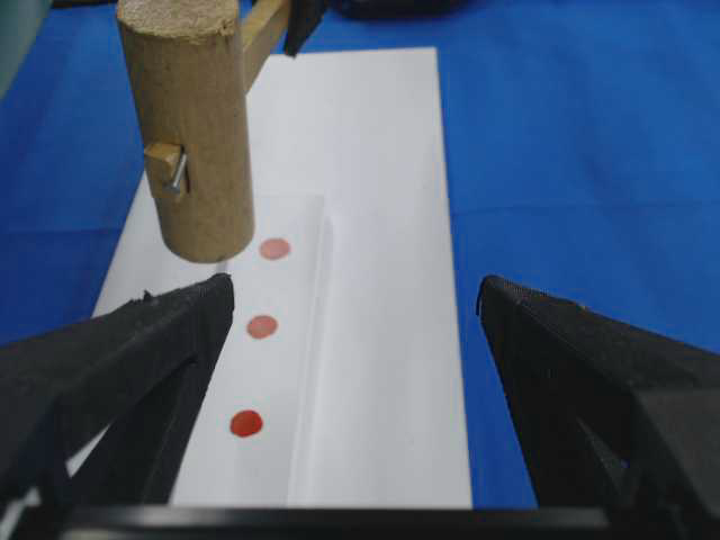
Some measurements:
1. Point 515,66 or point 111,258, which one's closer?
point 111,258
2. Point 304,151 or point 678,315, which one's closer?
point 678,315
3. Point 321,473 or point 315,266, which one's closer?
point 321,473
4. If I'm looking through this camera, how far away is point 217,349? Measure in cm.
15.8
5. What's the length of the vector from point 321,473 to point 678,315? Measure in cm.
21.7
